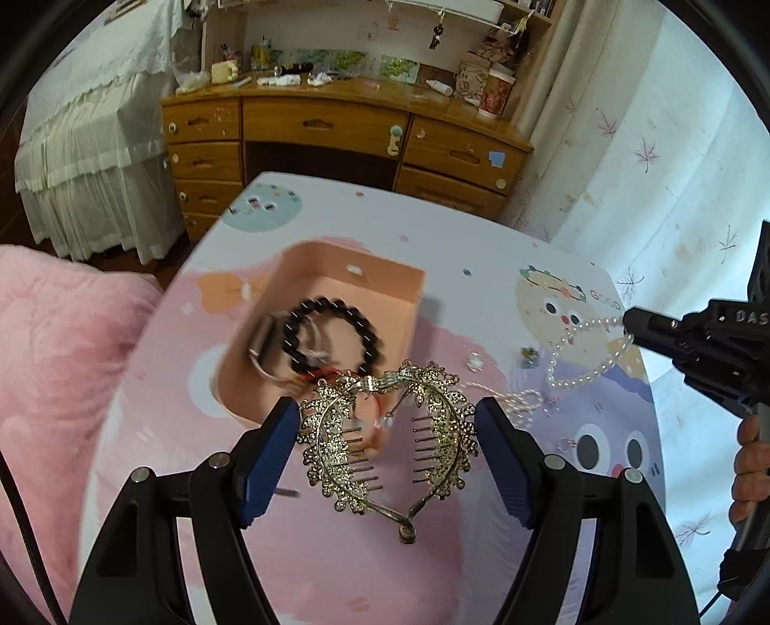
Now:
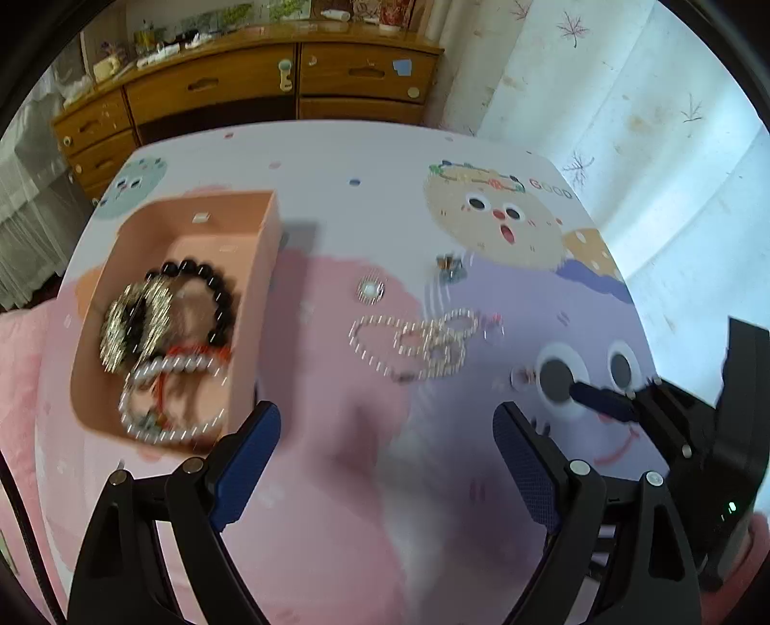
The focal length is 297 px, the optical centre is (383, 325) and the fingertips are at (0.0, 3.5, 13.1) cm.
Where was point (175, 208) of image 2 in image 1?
[333, 253]
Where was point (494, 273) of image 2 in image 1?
[557, 366]
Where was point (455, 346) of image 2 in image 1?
[526, 414]
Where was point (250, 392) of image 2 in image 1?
[388, 415]
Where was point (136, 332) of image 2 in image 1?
[293, 346]
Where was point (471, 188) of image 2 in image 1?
[548, 293]
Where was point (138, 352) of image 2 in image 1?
[295, 363]
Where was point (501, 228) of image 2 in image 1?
[565, 330]
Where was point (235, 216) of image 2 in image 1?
[384, 279]
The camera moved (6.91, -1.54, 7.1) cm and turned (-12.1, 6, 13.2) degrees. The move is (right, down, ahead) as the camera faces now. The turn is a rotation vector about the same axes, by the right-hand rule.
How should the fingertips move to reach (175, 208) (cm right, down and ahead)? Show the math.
Match in image 1: (333, 253)
Lens distortion: too large to triangulate
Depth by eye ≈ 17.9 cm
Right of the camera ≈ -16.4 cm
Down from the camera ≈ -9.3 cm
Offset = (right, down, depth) - fingertips = (-16.4, -9.3, 17.9) - (0.0, 3.5, 13.1) = (-16.4, -12.8, 4.8) cm
Between the fingers? no
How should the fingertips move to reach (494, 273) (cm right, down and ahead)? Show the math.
Match in image 1: (557, 366)
Lens distortion: too large to triangulate
Depth by eye ≈ 24.4 cm
Right of the camera ≈ 9.7 cm
Down from the camera ≈ -4.6 cm
Offset = (right, down, depth) - fingertips = (9.7, -4.6, 24.4) - (0.0, 3.5, 13.1) = (9.7, -8.1, 11.3) cm
Between the fingers? no
